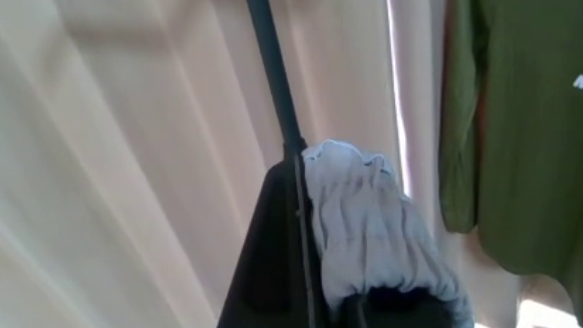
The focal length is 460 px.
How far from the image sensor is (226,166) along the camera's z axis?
760mm

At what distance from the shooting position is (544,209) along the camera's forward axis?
0.691 m

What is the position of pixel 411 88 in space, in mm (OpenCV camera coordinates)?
(170, -109, 676)

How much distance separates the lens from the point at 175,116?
0.680m

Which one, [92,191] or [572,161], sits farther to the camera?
[92,191]

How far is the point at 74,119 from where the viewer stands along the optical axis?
2.106 feet

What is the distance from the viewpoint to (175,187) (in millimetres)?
726

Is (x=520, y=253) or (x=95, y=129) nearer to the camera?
(x=95, y=129)

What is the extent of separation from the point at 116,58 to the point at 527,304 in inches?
42.58

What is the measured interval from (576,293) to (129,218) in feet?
2.413

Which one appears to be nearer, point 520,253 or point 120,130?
point 120,130

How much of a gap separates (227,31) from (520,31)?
1.186ft

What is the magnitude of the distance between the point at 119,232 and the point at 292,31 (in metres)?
0.452

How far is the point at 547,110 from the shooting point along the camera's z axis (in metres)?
0.607

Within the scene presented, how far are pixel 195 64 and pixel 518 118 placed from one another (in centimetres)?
45.1

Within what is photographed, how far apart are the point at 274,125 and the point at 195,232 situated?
243 millimetres

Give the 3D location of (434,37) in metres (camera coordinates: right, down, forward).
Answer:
(0.192, -0.172, 0.644)

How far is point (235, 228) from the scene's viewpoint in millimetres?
827

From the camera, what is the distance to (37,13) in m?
0.545

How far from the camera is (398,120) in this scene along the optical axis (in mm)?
714

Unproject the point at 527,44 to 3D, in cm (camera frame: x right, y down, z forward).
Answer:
(28.9, -14.7, 58.3)
